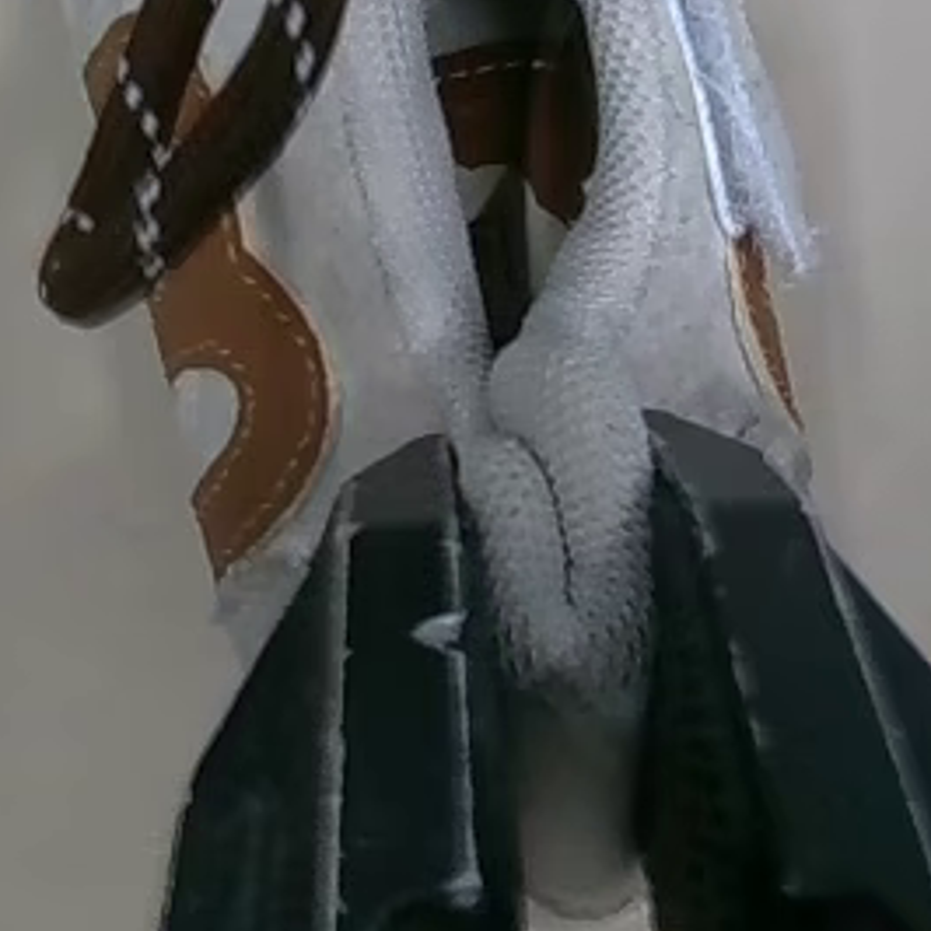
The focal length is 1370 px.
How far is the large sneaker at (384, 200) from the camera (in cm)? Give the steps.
True size ≈ 6.0 cm
Opposite edges: (69, 208), (794, 191)
Size in pixels = √((794 − 69)² + (208 − 191)²) = 725 px
Depth = focal length × true size / size in pixels = 1370 × 6.0 / 725 = 11.3 cm
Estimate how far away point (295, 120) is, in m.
0.10
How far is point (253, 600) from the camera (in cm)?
11.4
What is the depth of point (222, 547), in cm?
11.7
